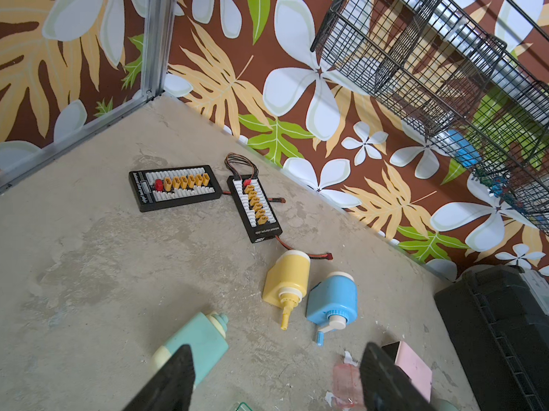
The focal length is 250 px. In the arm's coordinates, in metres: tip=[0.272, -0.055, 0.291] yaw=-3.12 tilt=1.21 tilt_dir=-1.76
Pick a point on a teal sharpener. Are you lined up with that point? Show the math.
Teal sharpener: pixel (198, 345)
Spot straight below the gripper: (164, 410)
Offset right in the picture ≈ 0.009 m
Offset up in the picture ≈ 0.049 m
Picture right, in the arm's axes = (cos(yaw), sin(yaw)) = (cos(-3.12), sin(-3.12)) = (-1.000, -0.022)
Picture up, in the arm's axes = (-sin(yaw), cos(yaw)) = (0.022, -1.000)
Move = offset right × picture right + offset up × picture up = 0.009 × (-1.000, -0.022) + 0.049 × (0.022, -1.000) = (-0.008, -0.049) m
New position = tip + move = (0.272, -0.055) + (-0.008, -0.049) = (0.264, -0.104) m
Distance to move = √((-0.008)² + (-0.049)²) = 0.050 m
Lined up (within 0.02 m)? 0.050 ≥ 0.02, so no
